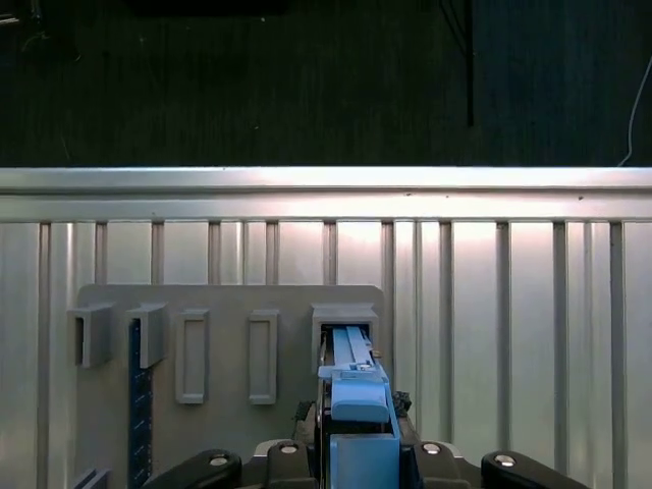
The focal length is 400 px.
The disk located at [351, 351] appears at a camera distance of 0.181 meters.
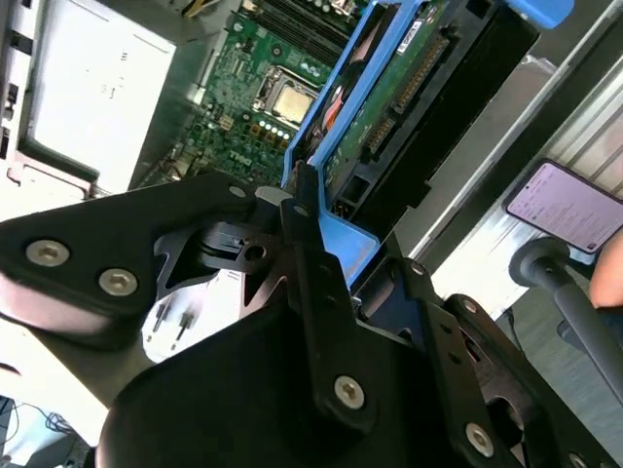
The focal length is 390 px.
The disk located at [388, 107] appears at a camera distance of 0.126 meters.
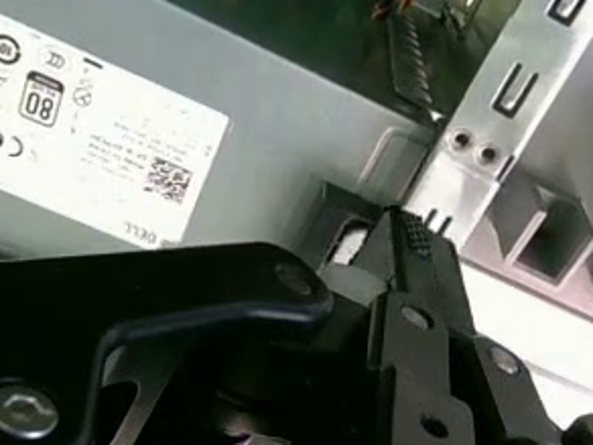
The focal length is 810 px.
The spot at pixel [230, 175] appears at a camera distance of 0.202 meters.
